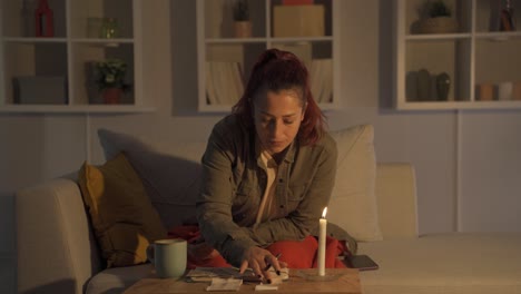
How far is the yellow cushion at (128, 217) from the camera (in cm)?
222.1
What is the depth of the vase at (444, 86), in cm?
357.2
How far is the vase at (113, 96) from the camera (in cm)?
371.1
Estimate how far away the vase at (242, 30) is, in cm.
363.9
